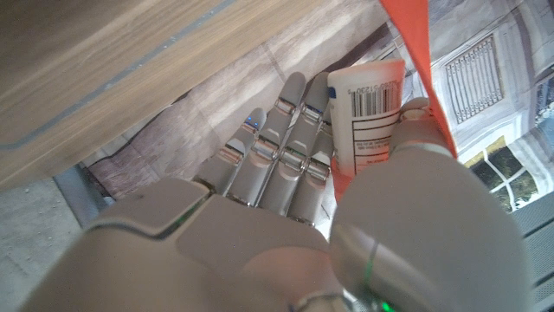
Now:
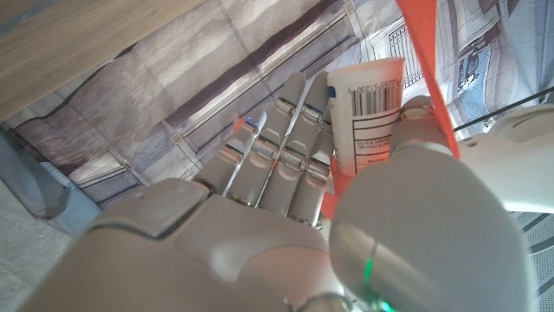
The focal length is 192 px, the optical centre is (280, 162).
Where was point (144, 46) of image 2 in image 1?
[197, 91]
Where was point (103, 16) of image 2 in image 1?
[169, 74]
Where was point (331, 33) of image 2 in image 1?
hidden
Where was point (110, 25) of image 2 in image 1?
[173, 79]
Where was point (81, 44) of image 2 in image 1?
[148, 97]
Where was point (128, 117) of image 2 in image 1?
[179, 155]
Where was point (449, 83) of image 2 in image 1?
[524, 112]
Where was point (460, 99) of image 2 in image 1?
[539, 129]
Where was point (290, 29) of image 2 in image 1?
[335, 66]
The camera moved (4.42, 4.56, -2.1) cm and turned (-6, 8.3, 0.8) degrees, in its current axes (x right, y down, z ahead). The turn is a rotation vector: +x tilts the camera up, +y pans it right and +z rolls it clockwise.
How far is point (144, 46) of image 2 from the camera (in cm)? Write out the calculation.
In image 1: (197, 91)
Lens distortion: small, but non-square pixels can throw off triangulation
Depth by eye ≈ 48.8 cm
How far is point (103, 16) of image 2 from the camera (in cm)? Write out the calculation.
In image 1: (169, 74)
Lens distortion: small, but non-square pixels can throw off triangulation
Depth by eye ≈ 32.9 cm
